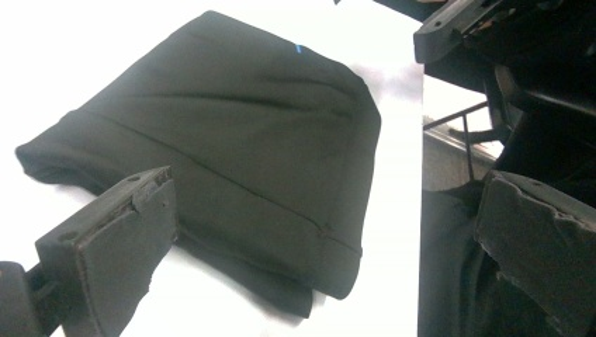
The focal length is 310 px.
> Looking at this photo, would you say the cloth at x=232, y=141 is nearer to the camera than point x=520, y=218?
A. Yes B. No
B.
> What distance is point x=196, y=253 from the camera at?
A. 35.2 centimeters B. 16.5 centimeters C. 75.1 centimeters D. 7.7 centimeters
B.
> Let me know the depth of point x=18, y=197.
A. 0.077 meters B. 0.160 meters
B.
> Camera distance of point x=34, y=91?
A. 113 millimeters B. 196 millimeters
B.
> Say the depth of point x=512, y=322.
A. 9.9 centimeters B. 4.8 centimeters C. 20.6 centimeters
C.
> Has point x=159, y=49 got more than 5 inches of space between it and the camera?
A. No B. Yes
B.
